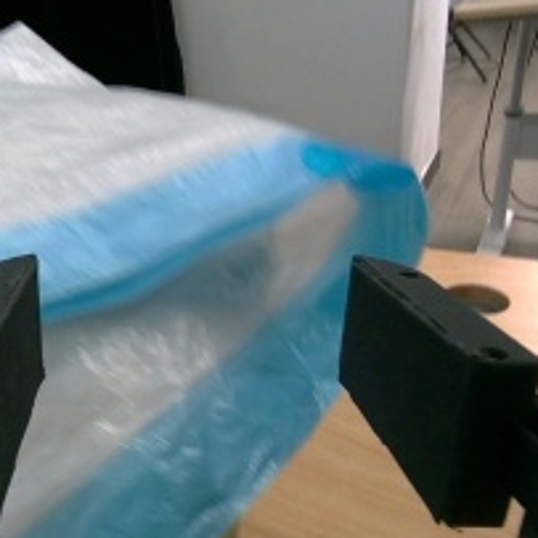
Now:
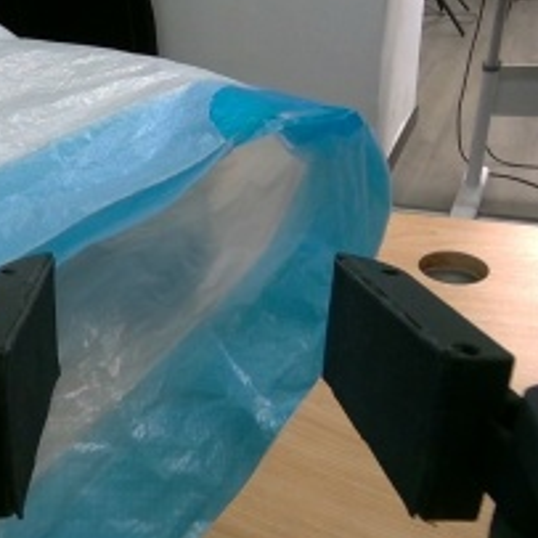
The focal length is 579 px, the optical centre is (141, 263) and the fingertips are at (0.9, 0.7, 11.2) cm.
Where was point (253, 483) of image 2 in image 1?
[285, 489]
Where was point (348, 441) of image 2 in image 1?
[376, 454]
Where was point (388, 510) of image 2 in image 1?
[415, 516]
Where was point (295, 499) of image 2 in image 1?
[327, 505]
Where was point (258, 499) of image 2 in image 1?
[291, 504]
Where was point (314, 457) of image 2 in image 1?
[344, 468]
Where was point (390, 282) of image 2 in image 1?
[411, 285]
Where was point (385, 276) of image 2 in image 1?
[406, 279]
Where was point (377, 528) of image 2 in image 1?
[406, 533]
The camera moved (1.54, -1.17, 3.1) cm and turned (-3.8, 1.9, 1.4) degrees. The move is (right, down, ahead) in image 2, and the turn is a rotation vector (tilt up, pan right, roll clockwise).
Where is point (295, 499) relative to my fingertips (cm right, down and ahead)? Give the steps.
In image 1: (327, 505)
Lens distortion: small
Without the rotation = (327, 505) rotated by (3.8, -1.9, -1.4) degrees = (307, 455)
Parallax in y = 455 - 499 = -44 px
Pixels from centre = 455 - 263 = 192 px
Depth = (focal length * move down - pixels from centre * move ahead) / parallax = (579 * (-1.17) - 192 * 3.1) / (-44) = (-677.43 - 595.2) / (-44) = -1272.63 / (-44) = 28.9 cm
Right of the camera = (x - centre x) * depth / focal length = (295 - 141) * 28.9 / 579 = 7.7 cm
Down from the camera = (y - centre y) * depth / focal length = (499 - 263) * 28.9 / 579 = 11.8 cm
From the fingertips = (right, down, depth) - fingertips = (7.7, 11.8, 28.9) - (0.9, 0.7, 11.2) = (6.8, 11.1, 17.7) cm
Between the fingers? no
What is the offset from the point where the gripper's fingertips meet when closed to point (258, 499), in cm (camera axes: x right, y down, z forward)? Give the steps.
In image 1: (291, 504)
Lens distortion: small
Without the rotation = (291, 504) rotated by (3.8, -1.9, -1.4) degrees = (272, 455)
Parallax in y = 455 - 499 = -44 px
Pixels from centre = 455 - 263 = 192 px
Depth = (focal length * move down - pixels from centre * move ahead) / parallax = (579 * (-1.17) - 192 * 3.1) / (-44) = (-677.43 - 595.2) / (-44) = -1272.63 / (-44) = 28.9 cm
Right of the camera = (x - centre x) * depth / focal length = (258 - 141) * 28.9 / 579 = 5.8 cm
Down from the camera = (y - centre y) * depth / focal length = (499 - 263) * 28.9 / 579 = 11.8 cm
From the fingertips = (right, down, depth) - fingertips = (5.8, 11.8, 28.9) - (0.9, 0.7, 11.2) = (4.9, 11.1, 17.7) cm
Between the fingers? no
